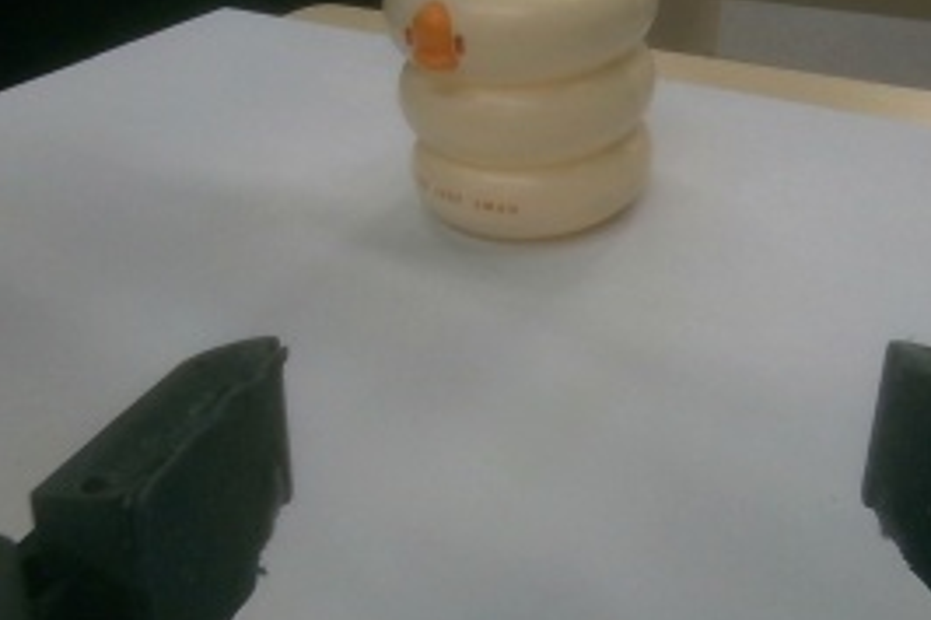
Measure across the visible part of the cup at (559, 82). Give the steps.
Physical size: about 9.7 cm
Endpoints: (400, 82), (652, 82)
Apparent size = 652 - 400 = 252 px
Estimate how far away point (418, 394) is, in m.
0.248
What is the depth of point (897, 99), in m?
0.438
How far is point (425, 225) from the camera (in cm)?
32.9
